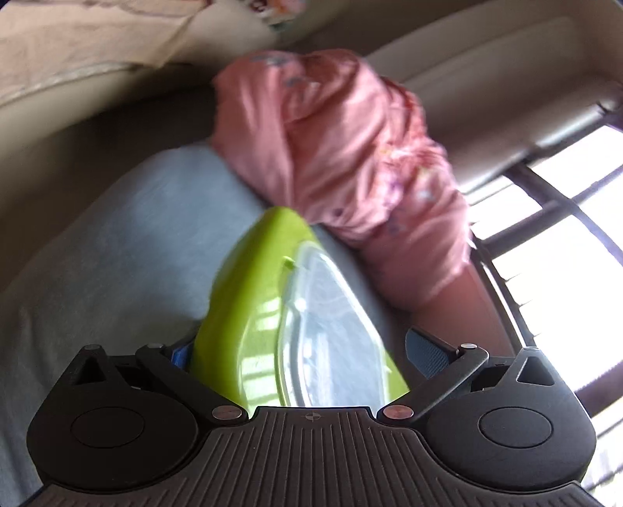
When you look at this picture and think about how far things are from the camera, which would you say is nearer, the point at (99,227) or the point at (189,96)?
a: the point at (189,96)
b: the point at (99,227)
b
the depth at the point at (419,26)?
a: 0.225 metres
b: 0.673 metres
c: 1.163 metres
d: 0.389 metres
c
In three-dimensional space, how far apart are the point at (400,98) and the point at (99,227)?
a: 0.911 metres
b: 1.782 metres
a
Along the viewing direction, how far away is the point at (400,98)?
a: 0.816 metres
b: 1.312 metres
a
